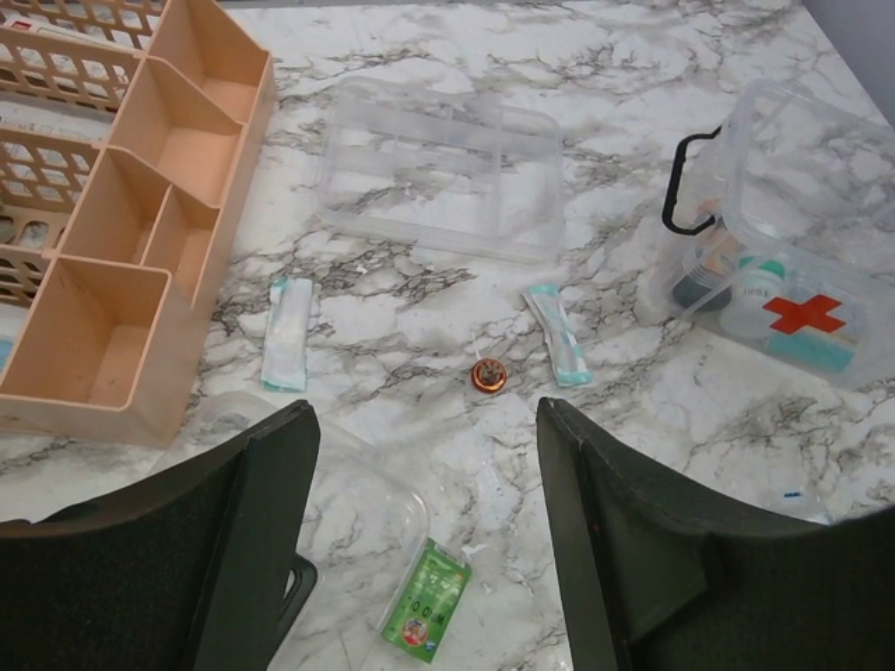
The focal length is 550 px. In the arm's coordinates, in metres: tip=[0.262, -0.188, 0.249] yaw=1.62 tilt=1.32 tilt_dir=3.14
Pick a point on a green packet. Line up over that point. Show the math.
Green packet: at (417, 622)
Where the gripper would land: (376, 523)
Error right in the image ≈ 0.025 m
Error up in the image ≈ -0.058 m
Image right, in the arm's axes = (cos(yaw), sin(yaw)) = (cos(1.62), sin(1.62)) = (-0.049, 0.999)
Image up, in the arm's axes = (-sin(yaw), cos(yaw)) = (-0.999, -0.049)
Move = error right × image right + error up × image up = 0.025 × (-0.049, 0.999) + (-0.058) × (-0.999, -0.049) = (0.057, 0.028) m
Target = tip + move = (0.262, -0.188) + (0.057, 0.028) = (0.319, -0.160) m
Length of the move = √(0.057² + 0.028²) = 0.064 m
Lined up before the move (within 0.02 m)? 0.064 ≥ 0.02, so no
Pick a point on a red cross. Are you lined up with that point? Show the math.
Red cross: at (797, 315)
Where the gripper would land: (376, 523)
Error right in the image ≈ 0.310 m
Error up in the image ≈ 0.147 m
Image right, in the arm's axes = (cos(yaw), sin(yaw)) = (cos(1.62), sin(1.62)) = (-0.049, 0.999)
Image up, in the arm's axes = (-sin(yaw), cos(yaw)) = (-0.999, -0.049)
Move = error right × image right + error up × image up = 0.310 × (-0.049, 0.999) + 0.147 × (-0.999, -0.049) = (-0.162, 0.302) m
Target = tip + move = (0.262, -0.188) + (-0.162, 0.302) = (0.100, 0.114) m
Length of the move = √((-0.162)² + 0.302²) = 0.343 m
Lined up (within 0.02 m)? 0.343 ≥ 0.02, so no
